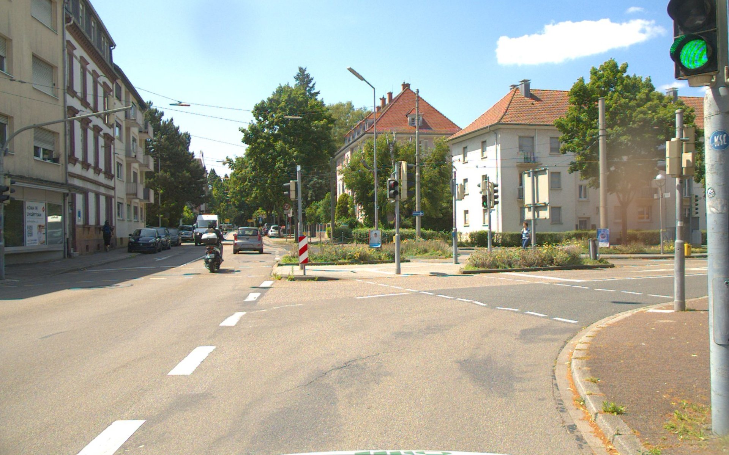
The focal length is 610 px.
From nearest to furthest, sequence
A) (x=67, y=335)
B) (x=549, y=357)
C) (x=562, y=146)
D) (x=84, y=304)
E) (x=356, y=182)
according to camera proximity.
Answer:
(x=549, y=357), (x=67, y=335), (x=84, y=304), (x=562, y=146), (x=356, y=182)

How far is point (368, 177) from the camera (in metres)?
54.3

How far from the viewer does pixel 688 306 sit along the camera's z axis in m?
10.6

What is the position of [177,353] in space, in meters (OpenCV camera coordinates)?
(-2.32, 1.49, 7.37)

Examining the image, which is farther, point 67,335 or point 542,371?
point 67,335

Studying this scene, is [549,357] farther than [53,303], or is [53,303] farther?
[53,303]

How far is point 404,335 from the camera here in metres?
8.58

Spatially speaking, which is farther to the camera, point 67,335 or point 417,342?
point 67,335

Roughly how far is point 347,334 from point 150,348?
8.50ft

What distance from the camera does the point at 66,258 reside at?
97.4 feet

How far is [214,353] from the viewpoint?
7292 mm

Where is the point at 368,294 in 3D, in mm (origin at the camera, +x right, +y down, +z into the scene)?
(-33, 1478, 13344)

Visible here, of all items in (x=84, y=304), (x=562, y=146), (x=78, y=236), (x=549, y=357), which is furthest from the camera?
(x=562, y=146)

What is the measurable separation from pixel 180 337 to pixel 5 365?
217 centimetres

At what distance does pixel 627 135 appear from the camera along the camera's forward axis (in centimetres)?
3908

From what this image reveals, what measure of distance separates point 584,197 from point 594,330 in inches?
1940

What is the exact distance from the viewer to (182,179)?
64527mm

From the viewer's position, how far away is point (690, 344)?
7.08 m

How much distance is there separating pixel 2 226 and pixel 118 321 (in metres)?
12.6

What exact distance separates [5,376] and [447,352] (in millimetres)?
4786

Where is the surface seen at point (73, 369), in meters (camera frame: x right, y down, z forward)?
(-3.20, 1.49, 6.61)

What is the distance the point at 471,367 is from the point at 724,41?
3914mm

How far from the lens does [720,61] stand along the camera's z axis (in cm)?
399
